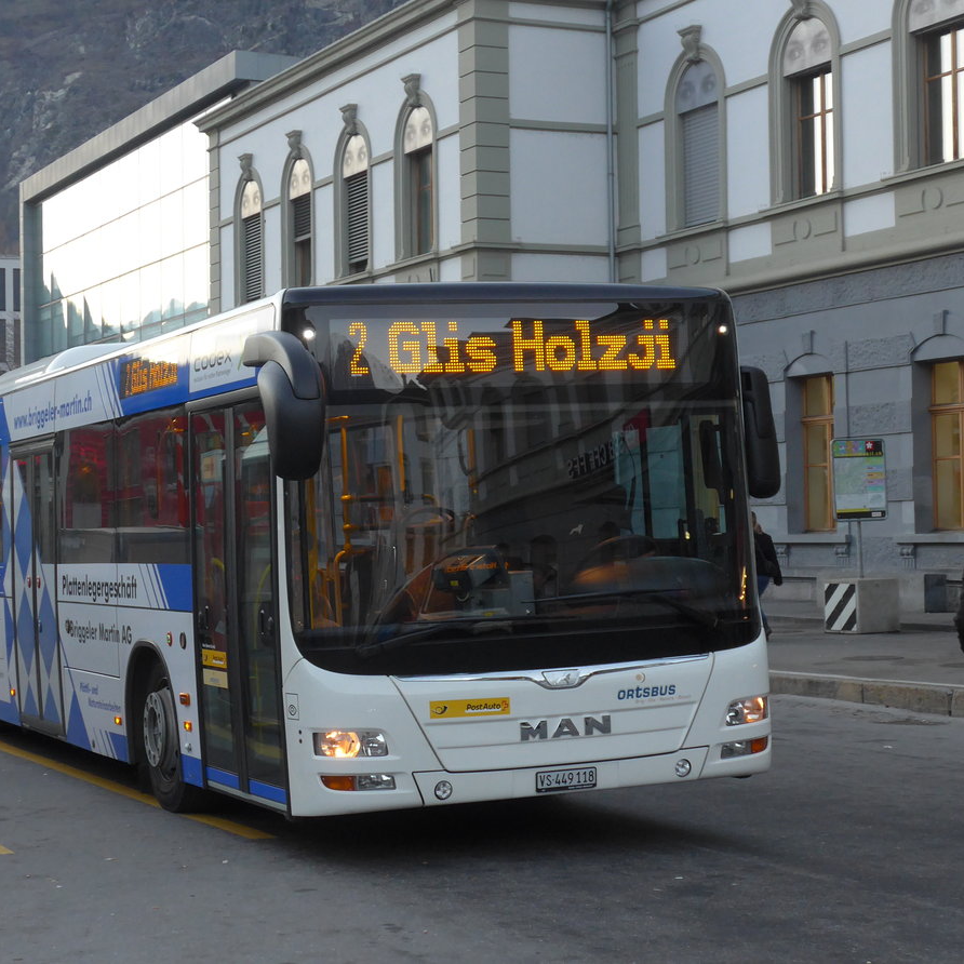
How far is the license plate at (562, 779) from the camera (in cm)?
1029.4
